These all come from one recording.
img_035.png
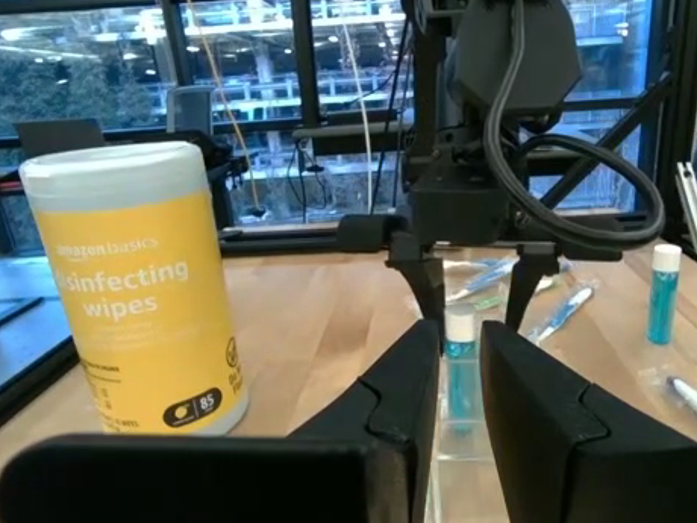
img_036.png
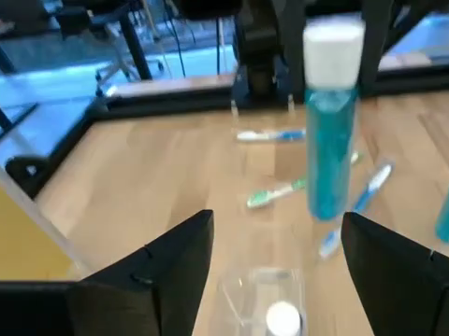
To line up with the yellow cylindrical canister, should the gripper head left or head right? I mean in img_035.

Left

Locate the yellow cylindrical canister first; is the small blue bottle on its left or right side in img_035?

Right

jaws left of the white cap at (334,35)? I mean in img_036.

Yes

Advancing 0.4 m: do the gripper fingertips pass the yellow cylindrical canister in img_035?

Yes

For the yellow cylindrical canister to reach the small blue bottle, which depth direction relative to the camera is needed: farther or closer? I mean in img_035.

Farther

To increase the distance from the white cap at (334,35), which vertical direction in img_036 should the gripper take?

Down

